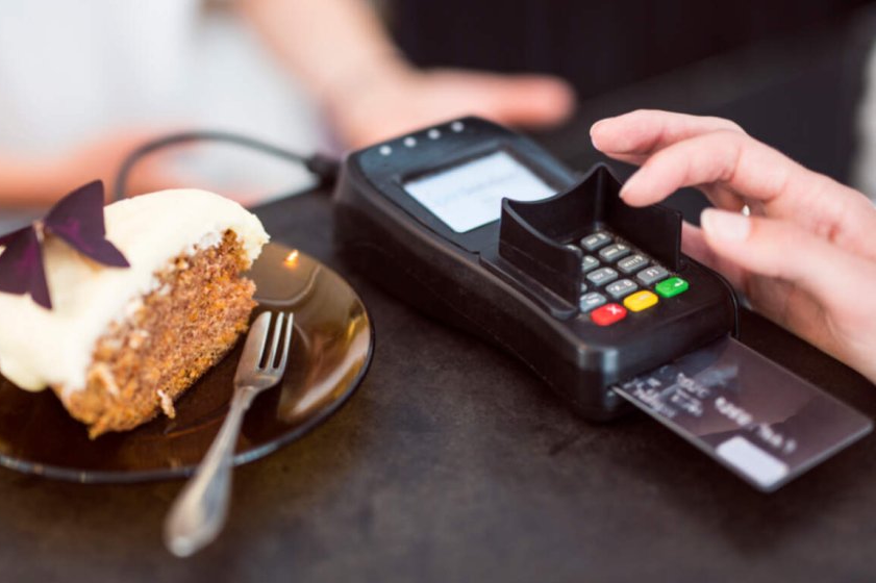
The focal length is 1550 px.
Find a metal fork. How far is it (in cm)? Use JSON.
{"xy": [218, 462], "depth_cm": 51.3}
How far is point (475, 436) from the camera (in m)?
0.575
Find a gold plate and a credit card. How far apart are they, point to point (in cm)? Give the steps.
Gold plate: pixel (197, 409), depth ≈ 57.9 cm
Credit card: pixel (746, 411), depth ≈ 54.4 cm
Difference across the image ≈ 19.6 cm
Depth difference = 57.9 − 54.4 = 3.5 cm
Total distance = √(difference across the image² + depth difference²) = √(19.6² + 3.5²) = 19.9 cm
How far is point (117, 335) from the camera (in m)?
0.550
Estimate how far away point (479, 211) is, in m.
0.630
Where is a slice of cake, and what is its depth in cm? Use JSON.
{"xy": [129, 308], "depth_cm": 55.2}
